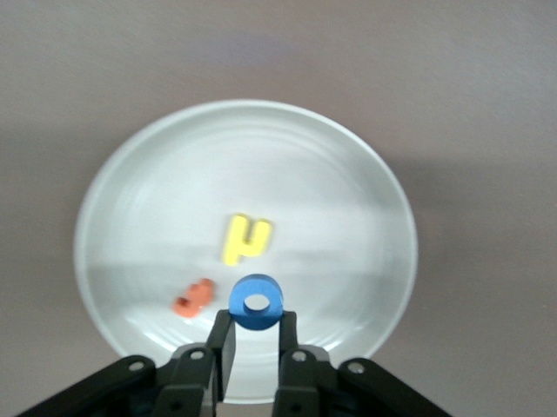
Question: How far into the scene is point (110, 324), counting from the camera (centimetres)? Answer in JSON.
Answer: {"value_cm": 20.8}

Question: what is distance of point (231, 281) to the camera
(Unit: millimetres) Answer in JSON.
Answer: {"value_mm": 223}

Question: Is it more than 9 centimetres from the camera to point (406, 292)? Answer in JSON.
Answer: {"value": true}

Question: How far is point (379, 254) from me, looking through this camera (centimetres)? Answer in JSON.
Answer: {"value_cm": 21.5}

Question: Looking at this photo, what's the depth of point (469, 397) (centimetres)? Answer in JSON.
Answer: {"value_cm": 27.2}

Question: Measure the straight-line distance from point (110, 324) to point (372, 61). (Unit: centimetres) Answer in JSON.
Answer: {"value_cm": 22.4}

